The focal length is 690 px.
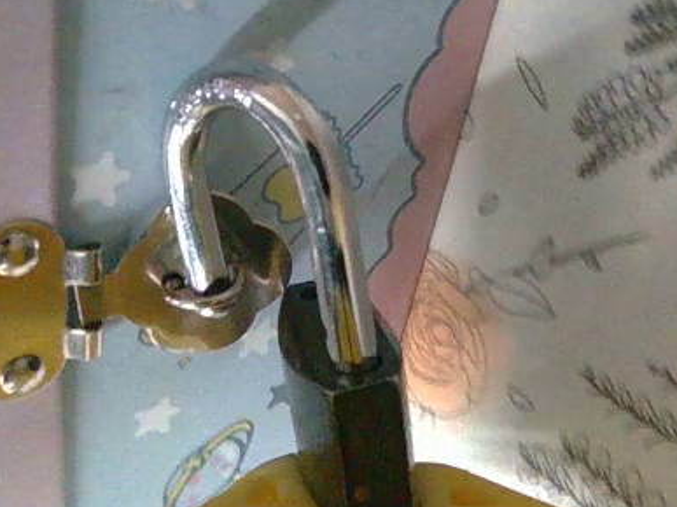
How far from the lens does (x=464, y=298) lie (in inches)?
4.36

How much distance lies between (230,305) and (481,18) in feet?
0.17

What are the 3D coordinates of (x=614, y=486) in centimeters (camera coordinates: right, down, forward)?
(3.8, 3.2, 9.2)

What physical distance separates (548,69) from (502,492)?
0.06 metres

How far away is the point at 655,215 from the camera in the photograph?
0.268ft

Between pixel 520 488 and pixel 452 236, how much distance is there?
4.1cm

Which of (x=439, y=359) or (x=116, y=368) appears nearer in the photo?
(x=116, y=368)

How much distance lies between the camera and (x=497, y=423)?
109 mm

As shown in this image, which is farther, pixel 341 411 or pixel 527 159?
pixel 527 159

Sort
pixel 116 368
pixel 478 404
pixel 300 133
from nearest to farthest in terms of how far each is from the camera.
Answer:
pixel 300 133
pixel 116 368
pixel 478 404

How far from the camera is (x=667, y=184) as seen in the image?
0.08 m

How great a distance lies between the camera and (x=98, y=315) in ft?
0.28

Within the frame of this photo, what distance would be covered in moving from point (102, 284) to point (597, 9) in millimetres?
70

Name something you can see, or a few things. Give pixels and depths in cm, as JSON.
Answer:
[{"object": "hasp", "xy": [139, 294], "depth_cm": 8.5}, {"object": "padlock", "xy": [362, 429], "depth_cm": 7.1}, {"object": "tin", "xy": [132, 35], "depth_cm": 7.2}]

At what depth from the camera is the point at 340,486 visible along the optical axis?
74 mm

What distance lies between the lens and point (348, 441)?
7.1 centimetres

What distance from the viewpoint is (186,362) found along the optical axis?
9.7cm

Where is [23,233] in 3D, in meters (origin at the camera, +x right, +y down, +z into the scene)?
(-0.034, -0.002, 0.076)
